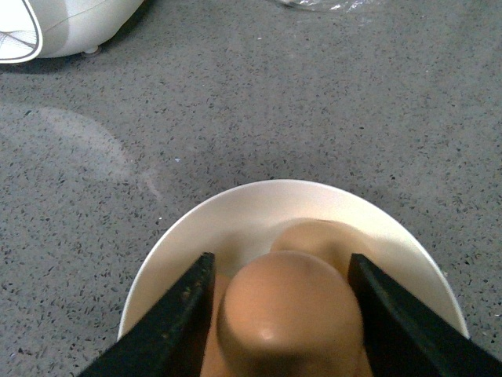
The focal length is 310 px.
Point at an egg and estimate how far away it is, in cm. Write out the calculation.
Location: (290, 320)
Endpoints: (217, 313), (360, 313)
Apparent span = 360 - 217 = 143 px
Actual span ≈ 3.7 cm
Depth = focal length * actual span / apparent span = 310 * 3.7 / 143 = 8.0 cm
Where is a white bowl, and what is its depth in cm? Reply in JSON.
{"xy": [236, 225], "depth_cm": 14.0}
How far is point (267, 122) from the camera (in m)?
0.22
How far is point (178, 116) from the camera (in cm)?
22.5
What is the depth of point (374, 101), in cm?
22.1
